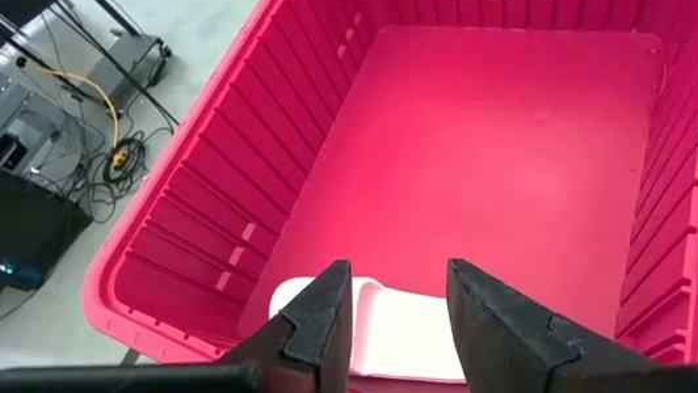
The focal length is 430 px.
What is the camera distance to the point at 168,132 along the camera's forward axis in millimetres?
2340

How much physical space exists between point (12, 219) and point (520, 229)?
91.73 inches

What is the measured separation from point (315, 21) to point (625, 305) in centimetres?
45.9

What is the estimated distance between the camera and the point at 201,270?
0.453 meters

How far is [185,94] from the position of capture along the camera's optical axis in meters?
2.469

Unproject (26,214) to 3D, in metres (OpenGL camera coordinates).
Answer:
(-1.521, -0.084, -2.029)

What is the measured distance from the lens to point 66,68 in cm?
271.3

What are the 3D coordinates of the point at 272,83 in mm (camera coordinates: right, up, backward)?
(-87, 130, -488)

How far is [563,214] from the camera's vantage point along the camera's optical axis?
44.7 cm

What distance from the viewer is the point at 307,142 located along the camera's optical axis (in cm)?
57.1

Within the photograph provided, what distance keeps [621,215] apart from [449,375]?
24.0cm

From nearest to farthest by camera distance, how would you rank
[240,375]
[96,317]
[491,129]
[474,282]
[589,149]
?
[240,375] < [474,282] < [96,317] < [589,149] < [491,129]

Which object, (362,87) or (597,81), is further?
(362,87)

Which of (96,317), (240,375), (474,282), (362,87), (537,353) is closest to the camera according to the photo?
(240,375)

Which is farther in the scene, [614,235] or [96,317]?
[614,235]

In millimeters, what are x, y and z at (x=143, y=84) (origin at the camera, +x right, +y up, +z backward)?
(-1247, 683, -2608)

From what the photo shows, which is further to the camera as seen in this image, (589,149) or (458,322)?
(589,149)

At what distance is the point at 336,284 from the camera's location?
0.087m

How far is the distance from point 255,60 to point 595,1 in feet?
1.352

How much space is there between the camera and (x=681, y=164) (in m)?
0.285

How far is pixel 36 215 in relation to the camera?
2.060 m

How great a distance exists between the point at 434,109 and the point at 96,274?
431 millimetres

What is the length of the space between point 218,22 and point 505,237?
8.865 feet
